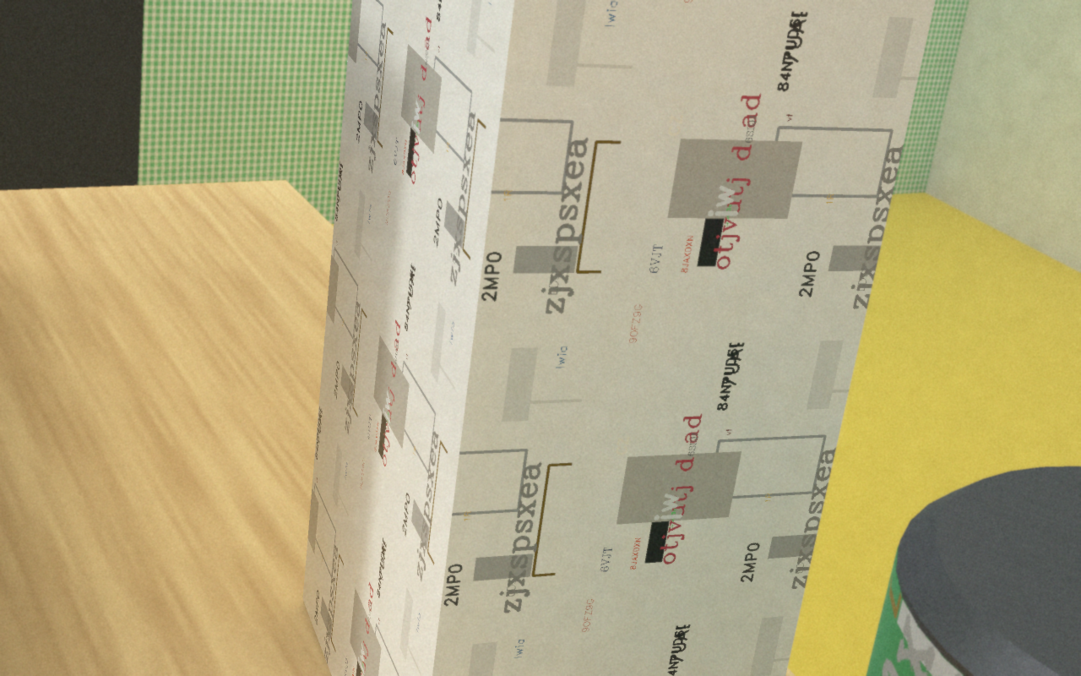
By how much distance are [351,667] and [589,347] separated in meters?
0.11

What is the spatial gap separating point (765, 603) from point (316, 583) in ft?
0.36

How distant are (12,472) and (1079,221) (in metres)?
3.15

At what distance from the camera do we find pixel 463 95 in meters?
0.26

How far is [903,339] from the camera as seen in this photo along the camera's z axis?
286.1 centimetres

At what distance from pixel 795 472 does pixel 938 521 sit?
7.5 cm

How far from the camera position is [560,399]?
0.27 meters

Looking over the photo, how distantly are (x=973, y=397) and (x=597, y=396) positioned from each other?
8.189 feet

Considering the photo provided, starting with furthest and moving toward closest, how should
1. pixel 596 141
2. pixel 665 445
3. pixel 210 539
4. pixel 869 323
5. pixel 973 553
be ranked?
pixel 869 323 → pixel 210 539 → pixel 665 445 → pixel 596 141 → pixel 973 553

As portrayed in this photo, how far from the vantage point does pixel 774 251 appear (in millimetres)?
268

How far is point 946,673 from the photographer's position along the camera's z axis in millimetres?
193

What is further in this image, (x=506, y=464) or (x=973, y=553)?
(x=506, y=464)

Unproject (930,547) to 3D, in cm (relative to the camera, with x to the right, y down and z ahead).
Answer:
(4.9, 2.6, 20.8)

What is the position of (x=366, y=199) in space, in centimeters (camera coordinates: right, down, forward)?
(-3.3, -2.6, 31.5)

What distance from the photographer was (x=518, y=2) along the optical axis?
0.773 feet

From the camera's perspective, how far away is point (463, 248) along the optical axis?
0.852 ft

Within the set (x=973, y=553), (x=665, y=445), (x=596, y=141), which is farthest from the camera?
(x=665, y=445)

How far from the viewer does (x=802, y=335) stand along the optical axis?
276 millimetres

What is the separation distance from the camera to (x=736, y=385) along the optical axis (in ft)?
0.91

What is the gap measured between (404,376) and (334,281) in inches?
2.17

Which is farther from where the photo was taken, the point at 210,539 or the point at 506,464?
the point at 210,539

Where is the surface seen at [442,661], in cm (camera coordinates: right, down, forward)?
(-1.6, 5.5, 28.0)
